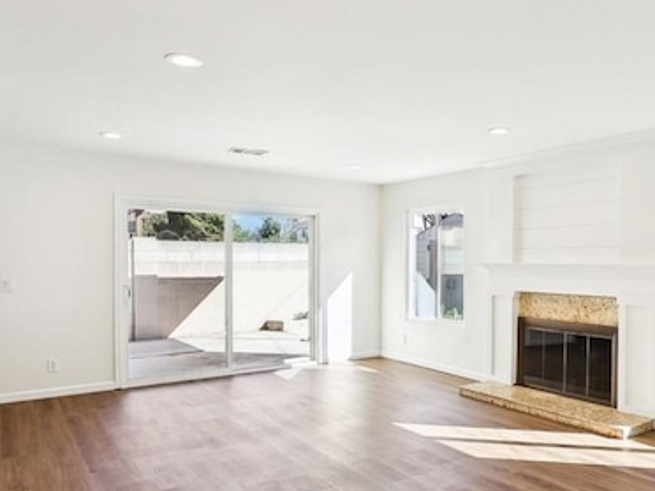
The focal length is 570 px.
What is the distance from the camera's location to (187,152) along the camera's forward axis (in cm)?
589

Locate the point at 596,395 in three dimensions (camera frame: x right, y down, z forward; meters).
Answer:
(2.48, 1.38, 4.90)

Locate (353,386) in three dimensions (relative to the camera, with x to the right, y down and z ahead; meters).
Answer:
(0.29, 1.53, 6.08)

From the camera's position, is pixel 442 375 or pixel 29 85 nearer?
pixel 29 85

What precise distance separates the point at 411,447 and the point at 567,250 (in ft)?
8.30

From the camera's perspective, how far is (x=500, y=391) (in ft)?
17.7

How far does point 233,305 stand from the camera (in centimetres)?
685

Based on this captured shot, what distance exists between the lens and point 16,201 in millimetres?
5779

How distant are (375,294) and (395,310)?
406 mm

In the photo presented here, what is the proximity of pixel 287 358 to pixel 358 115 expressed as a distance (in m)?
4.06

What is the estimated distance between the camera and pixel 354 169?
21.9 feet

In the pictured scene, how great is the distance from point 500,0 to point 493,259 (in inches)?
157

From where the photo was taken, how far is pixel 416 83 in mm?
3416

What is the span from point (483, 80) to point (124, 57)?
1.99m

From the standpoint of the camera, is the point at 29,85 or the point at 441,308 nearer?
the point at 29,85

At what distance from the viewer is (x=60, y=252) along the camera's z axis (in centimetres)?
596

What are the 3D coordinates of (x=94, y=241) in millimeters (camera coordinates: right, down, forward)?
(-2336, -22, 6121)

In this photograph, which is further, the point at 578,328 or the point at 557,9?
the point at 578,328

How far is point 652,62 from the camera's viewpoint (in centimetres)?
289

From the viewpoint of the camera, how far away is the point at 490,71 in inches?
124

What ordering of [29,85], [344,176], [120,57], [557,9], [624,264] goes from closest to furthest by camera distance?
[557,9], [120,57], [29,85], [624,264], [344,176]

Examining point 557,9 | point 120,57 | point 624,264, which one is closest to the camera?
point 557,9

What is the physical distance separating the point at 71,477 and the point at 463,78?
3441mm
